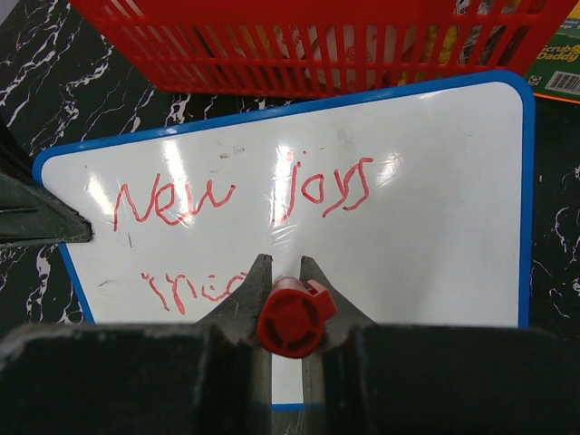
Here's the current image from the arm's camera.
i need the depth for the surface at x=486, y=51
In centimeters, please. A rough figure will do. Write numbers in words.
twenty-seven centimetres
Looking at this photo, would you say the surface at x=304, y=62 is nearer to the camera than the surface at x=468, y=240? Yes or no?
no
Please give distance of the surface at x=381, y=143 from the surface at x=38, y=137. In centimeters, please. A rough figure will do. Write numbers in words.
forty-seven centimetres
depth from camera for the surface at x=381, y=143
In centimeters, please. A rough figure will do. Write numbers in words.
twenty centimetres
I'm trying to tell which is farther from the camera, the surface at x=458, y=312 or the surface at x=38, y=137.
the surface at x=38, y=137
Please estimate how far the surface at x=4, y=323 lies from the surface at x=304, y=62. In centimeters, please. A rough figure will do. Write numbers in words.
forty centimetres
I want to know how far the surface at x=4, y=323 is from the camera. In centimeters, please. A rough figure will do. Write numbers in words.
thirty-six centimetres
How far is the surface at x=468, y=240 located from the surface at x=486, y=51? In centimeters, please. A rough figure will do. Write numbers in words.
seventeen centimetres
